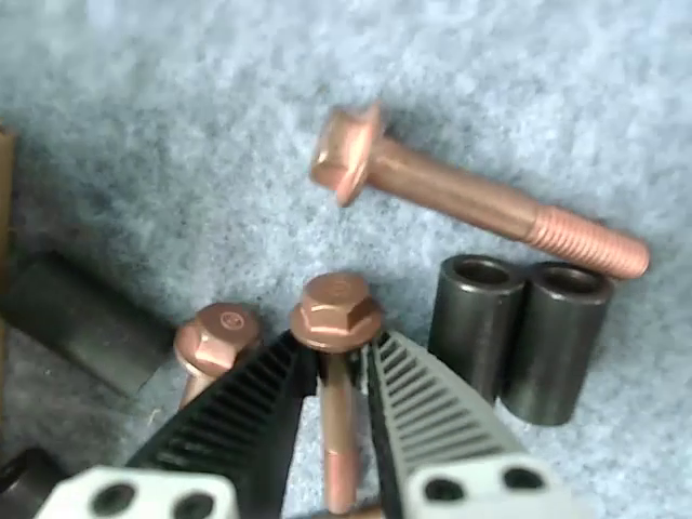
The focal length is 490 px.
<question>Give me the depth of the loose bolt at pixel (476, 205). Tell me briefly.</question>
<answer>About 3.8 in.</answer>
<question>From this vantage point, how far off is the spot at (377, 167)? Tell me briefly.</question>
<answer>It's roughly 3.6 in from the lens.</answer>
<question>From the camera, how far is the spot at (644, 203)? Tell me briefly.</question>
<answer>About 4.1 in from the camera.</answer>
<question>What's the depth to the spot at (264, 167)? Tell me briefly.</question>
<answer>The depth is 4.1 in.</answer>
<question>distance from camera to the spot at (494, 169)? Tell me briefly.</question>
<answer>I'd say 4.0 in.</answer>
<question>Tell me the distance from the viewpoint to the spot at (235, 295). Tell me briefly.</question>
<answer>Estimated at 4.6 in.</answer>
